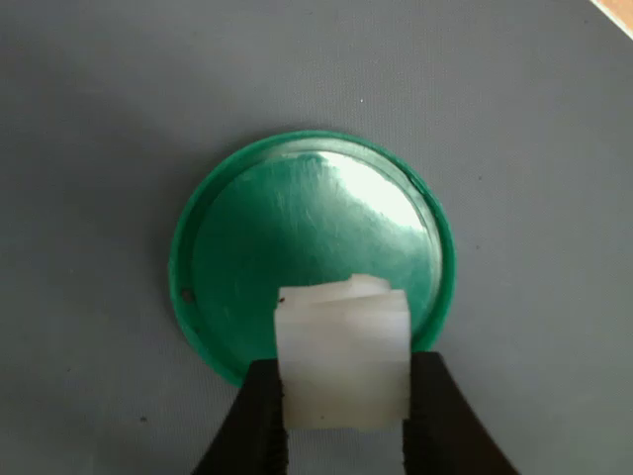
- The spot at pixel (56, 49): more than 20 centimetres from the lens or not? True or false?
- False
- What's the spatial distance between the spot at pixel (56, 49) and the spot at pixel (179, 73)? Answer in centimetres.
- 3.4 centimetres
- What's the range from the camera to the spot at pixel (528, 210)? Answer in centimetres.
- 19.3 centimetres
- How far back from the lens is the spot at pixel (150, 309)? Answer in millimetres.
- 192 millimetres
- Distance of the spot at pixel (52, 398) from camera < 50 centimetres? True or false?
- True
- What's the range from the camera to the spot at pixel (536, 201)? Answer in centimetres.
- 19.2 centimetres
